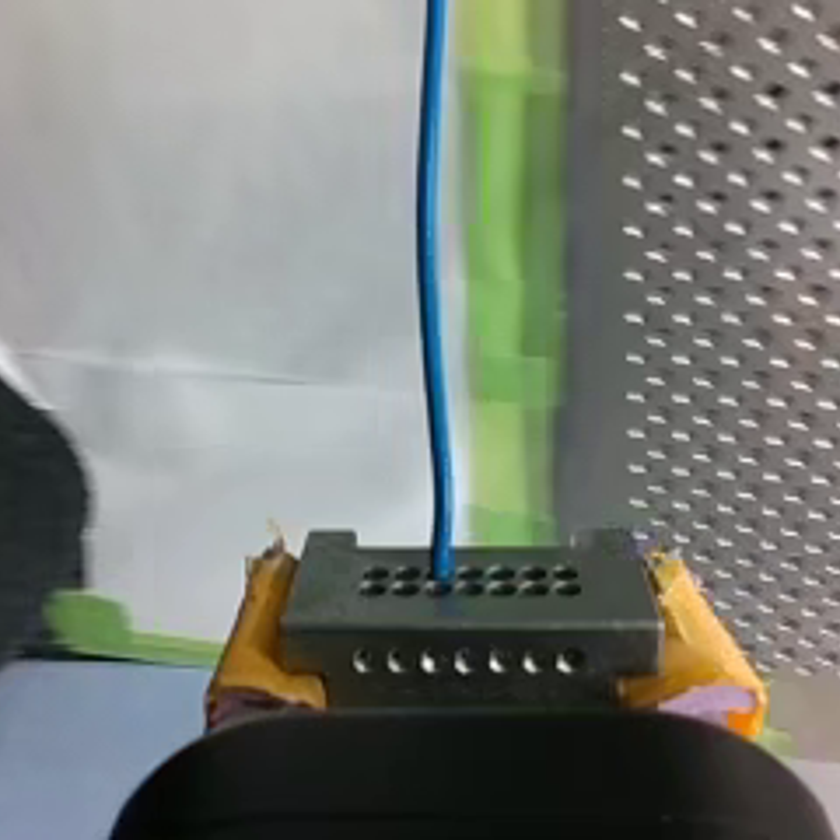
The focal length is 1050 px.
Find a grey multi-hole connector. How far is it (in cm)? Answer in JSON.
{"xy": [526, 635], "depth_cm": 11.4}
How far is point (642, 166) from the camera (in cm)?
41.3
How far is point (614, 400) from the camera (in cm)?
47.7
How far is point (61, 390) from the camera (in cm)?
60.2
